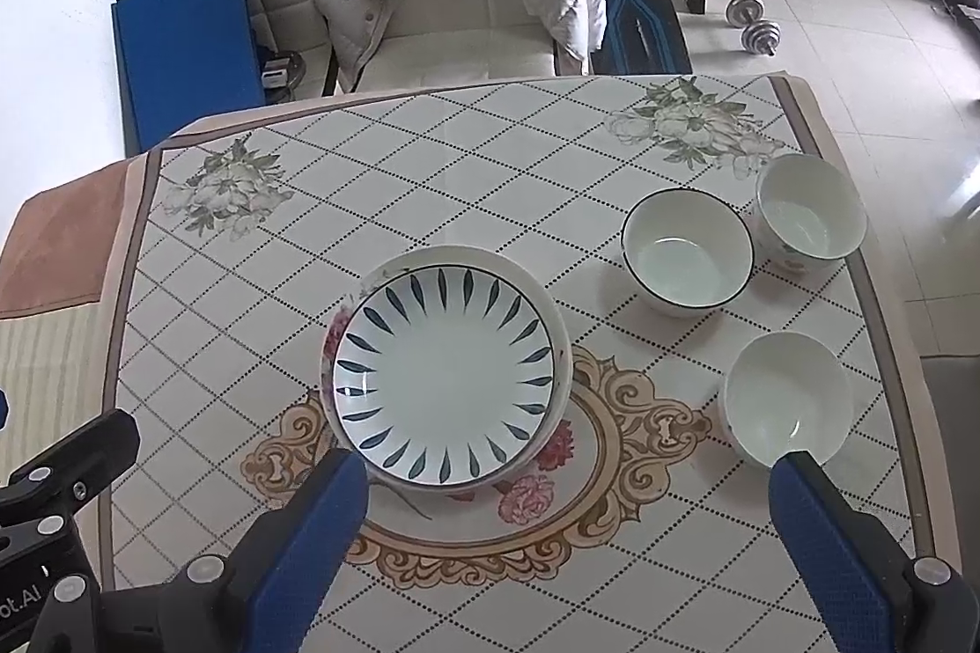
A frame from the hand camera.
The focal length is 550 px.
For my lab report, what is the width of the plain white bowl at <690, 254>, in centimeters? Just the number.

11

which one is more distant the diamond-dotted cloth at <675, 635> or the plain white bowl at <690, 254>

plain white bowl

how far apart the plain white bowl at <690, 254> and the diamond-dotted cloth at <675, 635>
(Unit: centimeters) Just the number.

33

